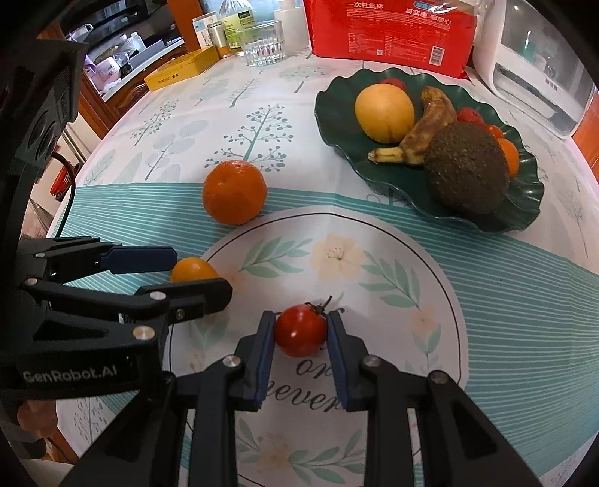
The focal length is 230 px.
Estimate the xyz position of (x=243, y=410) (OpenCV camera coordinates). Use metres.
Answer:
(-0.020, 0.054, 0.066)

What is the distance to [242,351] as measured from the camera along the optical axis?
0.086m

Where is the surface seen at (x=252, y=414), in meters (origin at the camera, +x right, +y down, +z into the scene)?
(-0.029, 0.095, 0.113)

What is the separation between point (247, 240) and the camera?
158 mm

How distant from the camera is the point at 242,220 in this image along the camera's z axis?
14.8cm

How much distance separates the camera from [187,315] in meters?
0.092

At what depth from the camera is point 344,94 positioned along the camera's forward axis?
195 millimetres

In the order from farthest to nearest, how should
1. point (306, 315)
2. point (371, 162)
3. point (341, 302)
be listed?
point (371, 162)
point (341, 302)
point (306, 315)

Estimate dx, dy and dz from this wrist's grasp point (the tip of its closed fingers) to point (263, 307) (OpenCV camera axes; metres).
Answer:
(-0.024, -0.006, 0.009)

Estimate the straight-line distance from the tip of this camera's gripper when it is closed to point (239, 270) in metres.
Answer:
0.054

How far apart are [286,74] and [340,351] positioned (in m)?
0.368

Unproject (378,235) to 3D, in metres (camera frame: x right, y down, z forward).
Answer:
(0.053, -0.015, 0.147)

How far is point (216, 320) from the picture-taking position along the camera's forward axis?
0.455 ft

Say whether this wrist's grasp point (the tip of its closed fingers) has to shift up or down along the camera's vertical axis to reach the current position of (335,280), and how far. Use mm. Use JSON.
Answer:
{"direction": "up", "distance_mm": 23}

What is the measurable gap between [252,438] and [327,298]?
0.103 m

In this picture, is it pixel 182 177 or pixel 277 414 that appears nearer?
pixel 277 414

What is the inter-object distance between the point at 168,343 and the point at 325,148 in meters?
0.202

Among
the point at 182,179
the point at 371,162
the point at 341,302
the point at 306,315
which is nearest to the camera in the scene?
the point at 306,315

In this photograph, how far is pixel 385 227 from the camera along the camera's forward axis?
14.8cm

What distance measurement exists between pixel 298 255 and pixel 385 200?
0.076 metres

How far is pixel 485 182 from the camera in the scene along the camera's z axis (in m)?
0.091

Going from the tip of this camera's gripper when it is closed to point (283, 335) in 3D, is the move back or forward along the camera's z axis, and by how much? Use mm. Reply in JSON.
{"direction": "back", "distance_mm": 20}

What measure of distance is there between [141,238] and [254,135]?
0.493ft

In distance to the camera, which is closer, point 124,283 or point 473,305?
point 473,305

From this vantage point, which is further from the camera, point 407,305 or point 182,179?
point 182,179

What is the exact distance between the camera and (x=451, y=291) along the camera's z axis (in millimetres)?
125

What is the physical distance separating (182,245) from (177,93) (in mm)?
378
